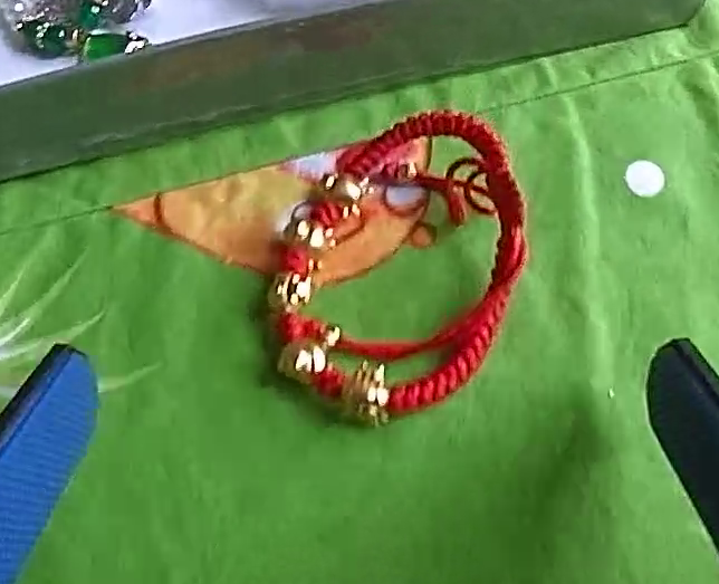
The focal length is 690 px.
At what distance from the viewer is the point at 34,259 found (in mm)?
145

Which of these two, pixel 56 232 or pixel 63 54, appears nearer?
pixel 56 232

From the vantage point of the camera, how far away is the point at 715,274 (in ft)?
0.451

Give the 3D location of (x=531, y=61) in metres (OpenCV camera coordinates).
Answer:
(0.045, -0.058, 0.166)

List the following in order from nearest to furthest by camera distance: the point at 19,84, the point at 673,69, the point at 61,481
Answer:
the point at 61,481 < the point at 19,84 < the point at 673,69

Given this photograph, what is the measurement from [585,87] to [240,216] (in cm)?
9.1

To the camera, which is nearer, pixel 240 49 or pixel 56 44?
pixel 240 49

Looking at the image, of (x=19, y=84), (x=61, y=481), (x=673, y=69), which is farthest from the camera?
(x=673, y=69)

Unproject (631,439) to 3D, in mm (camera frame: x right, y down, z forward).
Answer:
(51, 30, 123)

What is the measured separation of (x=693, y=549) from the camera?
0.370 ft

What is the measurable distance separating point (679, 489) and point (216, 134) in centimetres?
12.8

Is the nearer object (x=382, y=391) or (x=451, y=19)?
(x=382, y=391)

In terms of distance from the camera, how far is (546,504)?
119 millimetres

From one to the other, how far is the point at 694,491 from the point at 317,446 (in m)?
0.067

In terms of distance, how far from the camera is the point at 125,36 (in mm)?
167

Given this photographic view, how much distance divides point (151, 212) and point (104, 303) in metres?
0.024

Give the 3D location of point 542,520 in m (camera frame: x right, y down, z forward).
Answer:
(0.032, 0.043, 0.118)

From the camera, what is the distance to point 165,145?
15.7 centimetres

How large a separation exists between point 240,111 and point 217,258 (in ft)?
0.120

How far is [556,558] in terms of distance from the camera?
11.5 cm

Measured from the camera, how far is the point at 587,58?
0.543 feet

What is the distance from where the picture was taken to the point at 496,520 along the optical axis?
11.9 centimetres

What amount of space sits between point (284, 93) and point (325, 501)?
0.297ft
